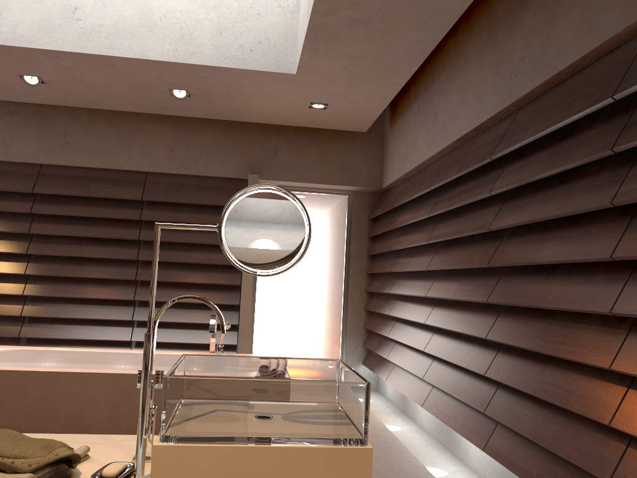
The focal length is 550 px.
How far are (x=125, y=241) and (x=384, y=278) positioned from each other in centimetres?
250

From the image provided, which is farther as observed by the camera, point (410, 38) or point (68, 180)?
point (68, 180)

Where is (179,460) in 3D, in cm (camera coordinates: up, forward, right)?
(-42, 105, -26)

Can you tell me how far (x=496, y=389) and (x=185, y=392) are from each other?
86.1 inches

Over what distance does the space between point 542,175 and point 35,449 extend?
2134mm

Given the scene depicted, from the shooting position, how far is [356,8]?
2.99 metres

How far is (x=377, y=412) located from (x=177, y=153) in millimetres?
3059

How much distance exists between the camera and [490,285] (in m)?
2.94

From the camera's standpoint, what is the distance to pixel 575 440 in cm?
211

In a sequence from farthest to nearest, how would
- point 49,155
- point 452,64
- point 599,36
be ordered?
point 49,155
point 452,64
point 599,36

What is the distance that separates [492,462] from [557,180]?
5.35 feet

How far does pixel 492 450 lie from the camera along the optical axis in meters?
2.73

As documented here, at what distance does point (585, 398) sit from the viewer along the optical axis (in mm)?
2049

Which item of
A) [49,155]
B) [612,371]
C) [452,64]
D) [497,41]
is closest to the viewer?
[612,371]

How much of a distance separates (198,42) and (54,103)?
1.87 m

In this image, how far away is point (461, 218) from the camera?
345 cm

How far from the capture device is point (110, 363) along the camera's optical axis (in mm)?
3551

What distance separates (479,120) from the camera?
330cm

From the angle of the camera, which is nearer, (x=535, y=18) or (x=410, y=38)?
(x=535, y=18)

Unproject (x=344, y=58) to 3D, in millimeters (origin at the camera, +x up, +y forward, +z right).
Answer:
(1197, 3655, 171)

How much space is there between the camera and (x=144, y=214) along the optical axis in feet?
17.2

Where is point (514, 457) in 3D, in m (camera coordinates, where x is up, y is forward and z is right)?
(-1.01, 2.54, 0.90)

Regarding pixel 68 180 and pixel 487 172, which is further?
pixel 68 180
